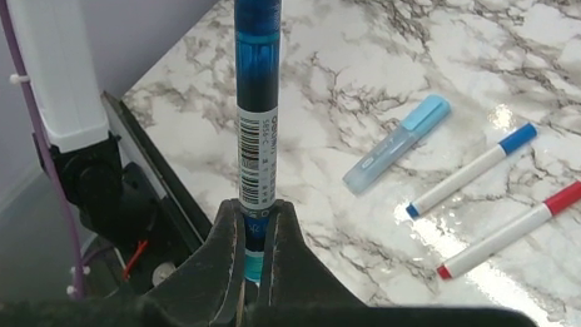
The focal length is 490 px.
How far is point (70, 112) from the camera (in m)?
0.446
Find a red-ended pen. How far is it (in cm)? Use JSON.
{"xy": [472, 256], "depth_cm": 36.6}
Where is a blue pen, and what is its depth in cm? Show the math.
Location: (433, 108)
Edge pixels: (349, 187), (445, 99)
Apparent size = sqrt((445 - 349)^2 + (187 - 99)^2) = 130 px
Real size: about 11.7 cm
Distance = focal length * real size / apparent size = 490 * 11.7 / 130 = 44.1 cm
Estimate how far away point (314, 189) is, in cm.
47.9
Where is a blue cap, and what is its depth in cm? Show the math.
Location: (525, 133)
Edge pixels: (503, 148), (534, 127)
Apparent size = sqrt((534 - 503)^2 + (148 - 127)^2) = 37 px
Real size: about 3.0 cm
Distance = focal length * real size / apparent size = 490 * 3.0 / 37 = 39.7 cm
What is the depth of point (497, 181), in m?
0.396
